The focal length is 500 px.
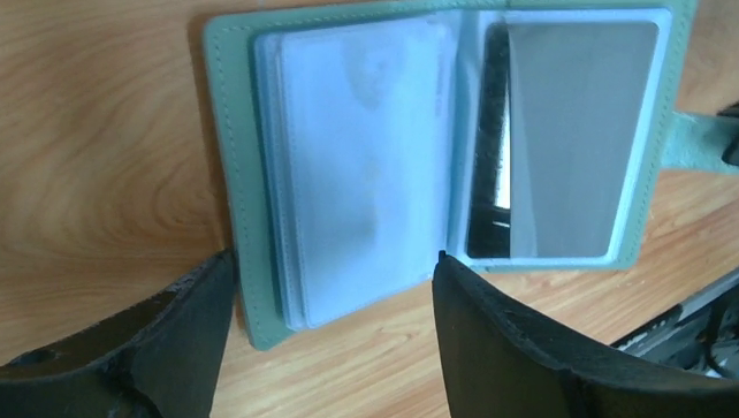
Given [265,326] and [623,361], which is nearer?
[623,361]

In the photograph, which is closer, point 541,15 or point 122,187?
point 122,187

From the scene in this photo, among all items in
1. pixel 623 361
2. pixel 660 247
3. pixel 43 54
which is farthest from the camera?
pixel 660 247

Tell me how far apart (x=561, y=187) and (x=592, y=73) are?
4.0 centimetres

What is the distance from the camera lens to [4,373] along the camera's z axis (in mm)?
62

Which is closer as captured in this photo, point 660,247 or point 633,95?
point 633,95

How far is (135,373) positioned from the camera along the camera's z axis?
0.07 m

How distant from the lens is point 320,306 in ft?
0.53

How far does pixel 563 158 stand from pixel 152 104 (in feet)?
0.44

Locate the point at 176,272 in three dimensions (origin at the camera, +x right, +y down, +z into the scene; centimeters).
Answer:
(-5.6, 1.8, 14.2)

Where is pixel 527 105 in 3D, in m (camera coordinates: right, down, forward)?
(0.053, -0.035, 0.169)

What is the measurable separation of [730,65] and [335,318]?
26.9 cm

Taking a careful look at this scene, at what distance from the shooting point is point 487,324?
3.90 inches

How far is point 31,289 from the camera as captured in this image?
121 millimetres

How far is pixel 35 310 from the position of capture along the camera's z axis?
4.84 inches

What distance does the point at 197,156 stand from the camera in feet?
0.44

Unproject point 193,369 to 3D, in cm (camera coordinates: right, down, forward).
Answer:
(-3.8, 3.5, 10.5)

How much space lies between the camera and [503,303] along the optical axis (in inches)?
4.25

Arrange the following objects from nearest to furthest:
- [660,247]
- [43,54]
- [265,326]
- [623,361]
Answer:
[623,361]
[43,54]
[265,326]
[660,247]

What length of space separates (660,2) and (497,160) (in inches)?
2.70

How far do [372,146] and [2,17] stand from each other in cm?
9.7

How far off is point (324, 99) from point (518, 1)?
74 mm

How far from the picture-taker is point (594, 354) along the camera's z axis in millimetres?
83
